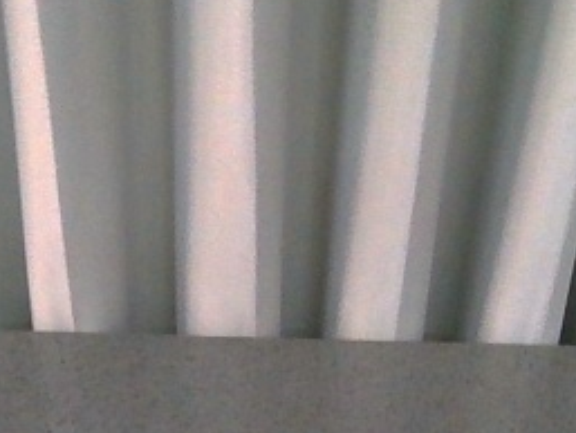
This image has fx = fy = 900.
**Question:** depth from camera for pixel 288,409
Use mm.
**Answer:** 583 mm

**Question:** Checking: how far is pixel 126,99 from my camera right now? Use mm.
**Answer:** 612 mm

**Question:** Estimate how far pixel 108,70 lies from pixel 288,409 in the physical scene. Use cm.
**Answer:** 25.3 cm

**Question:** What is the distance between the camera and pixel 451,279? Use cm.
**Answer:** 68.3 cm

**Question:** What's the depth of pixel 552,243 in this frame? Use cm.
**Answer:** 63.7 cm

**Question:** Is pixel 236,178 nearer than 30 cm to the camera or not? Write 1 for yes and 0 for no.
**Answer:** 0

